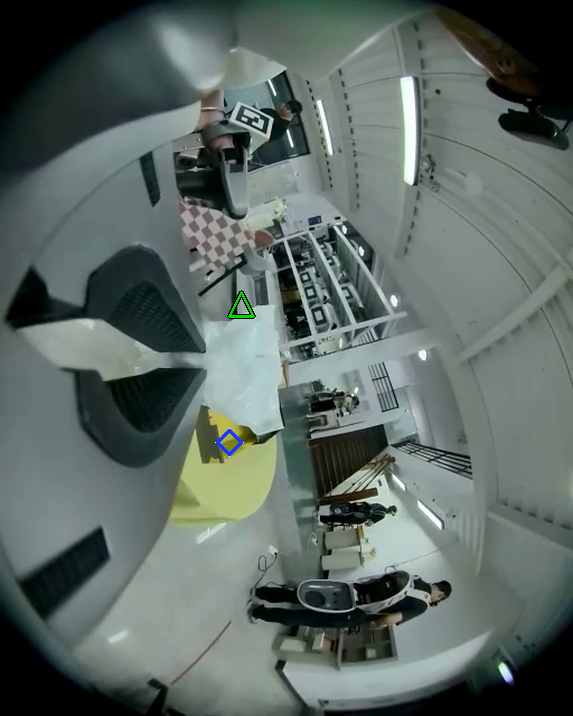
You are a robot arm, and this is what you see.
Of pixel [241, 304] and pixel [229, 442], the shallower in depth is pixel [229, 442].
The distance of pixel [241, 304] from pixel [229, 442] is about 2.14 metres.
